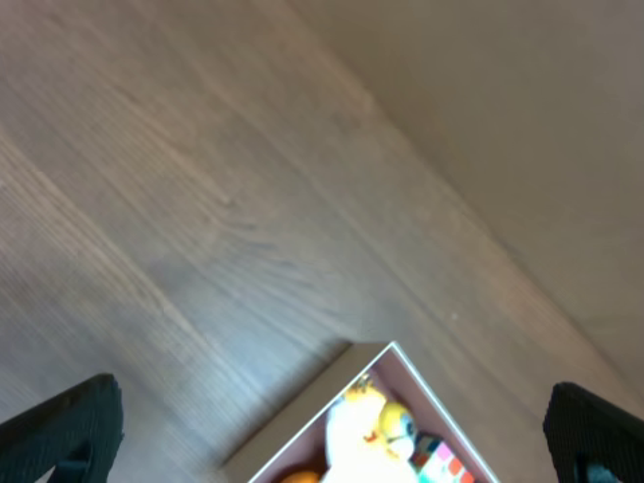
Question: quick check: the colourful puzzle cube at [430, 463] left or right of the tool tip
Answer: right

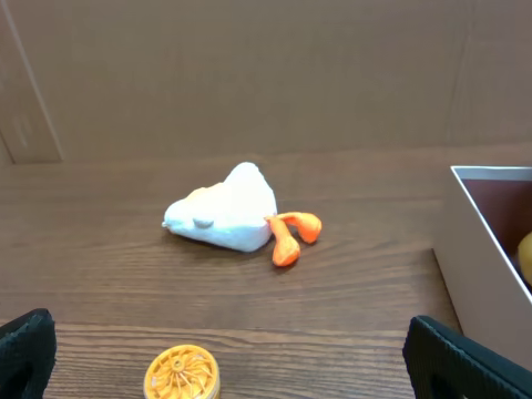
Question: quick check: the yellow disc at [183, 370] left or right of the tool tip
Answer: left

